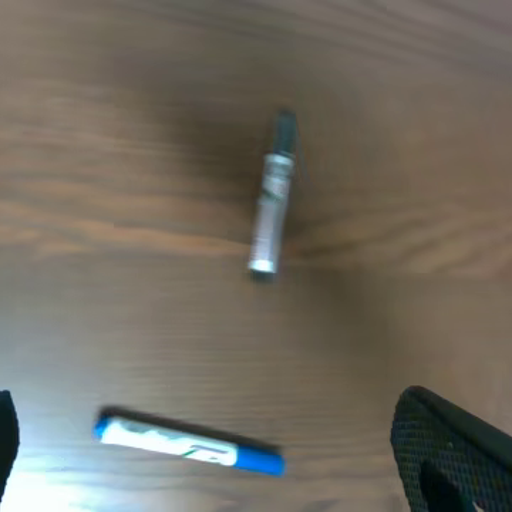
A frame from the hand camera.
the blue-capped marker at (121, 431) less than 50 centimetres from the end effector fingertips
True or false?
True.
